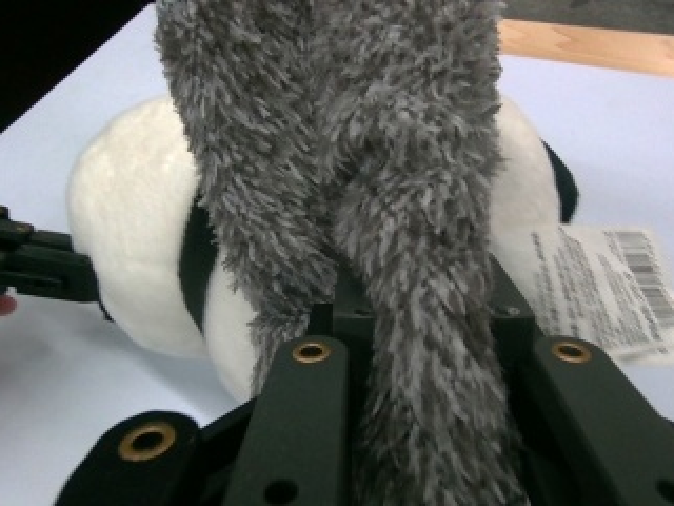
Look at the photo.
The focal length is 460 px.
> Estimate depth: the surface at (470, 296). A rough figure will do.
It's about 7 cm away.
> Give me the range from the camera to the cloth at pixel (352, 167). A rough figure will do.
Approximately 8 cm.
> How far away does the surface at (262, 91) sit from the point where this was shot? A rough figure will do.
I'd say 9 cm.
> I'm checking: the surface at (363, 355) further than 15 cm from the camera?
no
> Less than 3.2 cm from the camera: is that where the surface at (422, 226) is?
no
